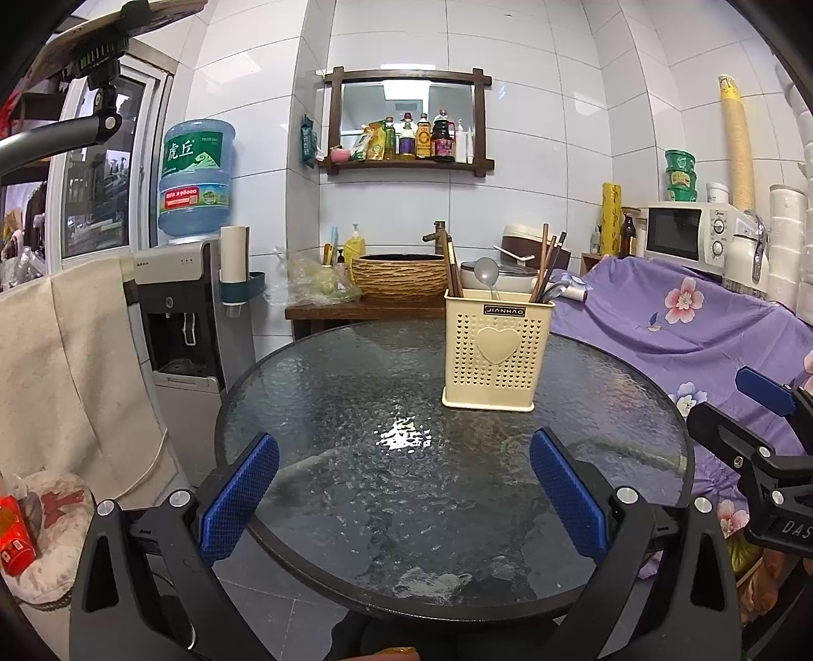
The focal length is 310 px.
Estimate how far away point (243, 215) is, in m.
0.94
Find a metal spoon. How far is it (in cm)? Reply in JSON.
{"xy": [487, 272], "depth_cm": 43.2}
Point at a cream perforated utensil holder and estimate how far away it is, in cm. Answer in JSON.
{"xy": [496, 351], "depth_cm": 39.3}
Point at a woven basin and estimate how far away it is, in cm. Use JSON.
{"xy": [399, 275], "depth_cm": 99.3}
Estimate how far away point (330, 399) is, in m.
0.45
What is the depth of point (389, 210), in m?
1.33
